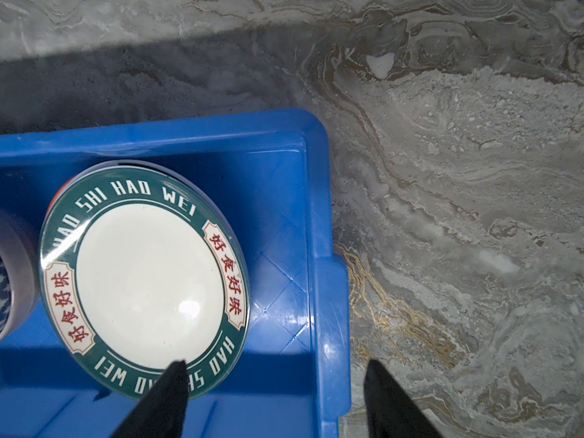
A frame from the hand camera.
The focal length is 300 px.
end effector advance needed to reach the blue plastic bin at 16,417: 10.6 cm
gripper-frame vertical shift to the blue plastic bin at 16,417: 20.2 cm down
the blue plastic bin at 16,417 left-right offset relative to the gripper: 24.2 cm to the left
